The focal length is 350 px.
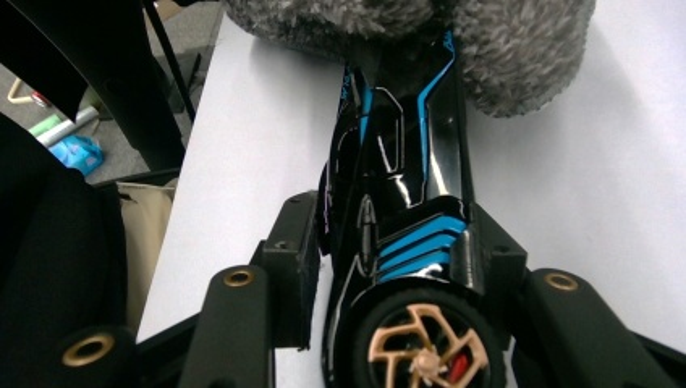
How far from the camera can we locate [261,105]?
0.177 metres

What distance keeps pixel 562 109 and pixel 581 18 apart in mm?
66

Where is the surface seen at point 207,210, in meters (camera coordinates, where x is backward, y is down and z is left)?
(-0.148, 0.007, 0.057)

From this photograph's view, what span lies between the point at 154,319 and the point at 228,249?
0.115ft

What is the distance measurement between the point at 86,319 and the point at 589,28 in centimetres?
30.7

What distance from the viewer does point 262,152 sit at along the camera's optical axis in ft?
0.528

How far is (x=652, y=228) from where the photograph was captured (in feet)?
0.401

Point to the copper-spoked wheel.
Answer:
[424,343]

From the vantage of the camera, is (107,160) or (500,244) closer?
(500,244)

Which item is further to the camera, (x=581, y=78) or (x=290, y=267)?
(x=581, y=78)

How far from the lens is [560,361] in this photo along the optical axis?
0.161ft

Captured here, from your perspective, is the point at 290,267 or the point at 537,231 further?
the point at 537,231

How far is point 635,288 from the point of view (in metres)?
0.113

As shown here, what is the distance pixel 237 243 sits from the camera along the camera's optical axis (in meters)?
0.138

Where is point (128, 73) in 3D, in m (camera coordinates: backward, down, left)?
(-0.346, -0.119, 0.212)

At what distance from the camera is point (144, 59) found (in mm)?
347

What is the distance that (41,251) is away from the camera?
0.193 metres

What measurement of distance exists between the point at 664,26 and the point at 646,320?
152mm
